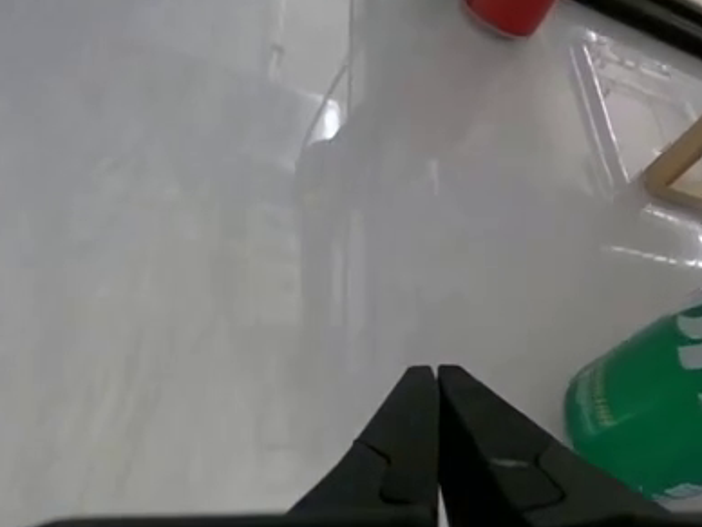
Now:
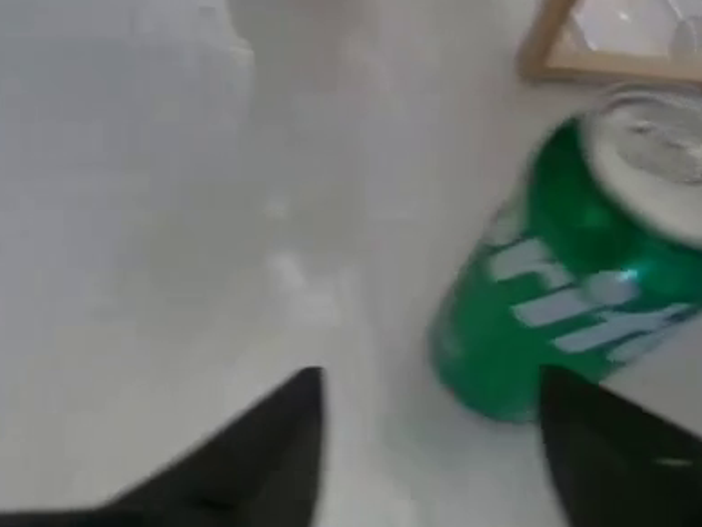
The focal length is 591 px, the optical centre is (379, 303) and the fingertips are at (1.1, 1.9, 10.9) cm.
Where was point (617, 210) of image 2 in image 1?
out of view
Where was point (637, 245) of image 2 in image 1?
out of view
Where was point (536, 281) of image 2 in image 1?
out of view
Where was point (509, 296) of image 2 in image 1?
[699, 383]
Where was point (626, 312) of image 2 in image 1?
out of view
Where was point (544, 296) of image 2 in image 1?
out of view
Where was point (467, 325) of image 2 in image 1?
[629, 401]
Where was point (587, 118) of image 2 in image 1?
out of view
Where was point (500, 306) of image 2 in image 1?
[685, 391]
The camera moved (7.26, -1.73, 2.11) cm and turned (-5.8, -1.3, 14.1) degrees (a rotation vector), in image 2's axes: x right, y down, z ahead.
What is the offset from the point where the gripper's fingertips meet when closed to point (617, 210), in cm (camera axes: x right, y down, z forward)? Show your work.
Match in image 1: out of view, so can't triangulate
Depth ≈ 13.4 cm
Right of the camera = (x - centre x) × depth / focal length = (617 - 379) × 13.4 / 591 = 5.4 cm
Down from the camera = (y - centre y) × depth / focal length = (210 - 303) × 13.4 / 591 = -2.1 cm
From the fingertips = (right, down, depth) - fingertips = (5.4, -2.1, 13.4) - (1.1, 1.9, 10.9) = (4.3, -4.0, 2.5) cm
If I closed now, would that point be between the fingertips? no
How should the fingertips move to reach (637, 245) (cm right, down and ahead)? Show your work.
Match in image 1: out of view, so can't triangulate
Depth ≈ 13.5 cm
Right of the camera = (x - centre x) × depth / focal length = (637 - 379) × 13.5 / 591 = 5.9 cm
Down from the camera = (y - centre y) × depth / focal length = (245 - 303) × 13.5 / 591 = -1.3 cm
From the fingertips = (right, down, depth) - fingertips = (5.9, -1.3, 13.5) - (1.1, 1.9, 10.9) = (4.8, -3.2, 2.6) cm
If I closed now, would that point be between the fingertips? no
